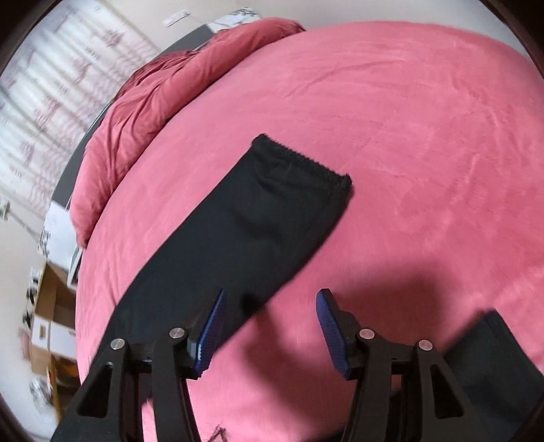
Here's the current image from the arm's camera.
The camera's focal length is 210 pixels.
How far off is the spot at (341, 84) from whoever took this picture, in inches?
9.5in

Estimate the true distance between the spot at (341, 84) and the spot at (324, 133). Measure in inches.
5.1in

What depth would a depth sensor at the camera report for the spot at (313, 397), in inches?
4.2in

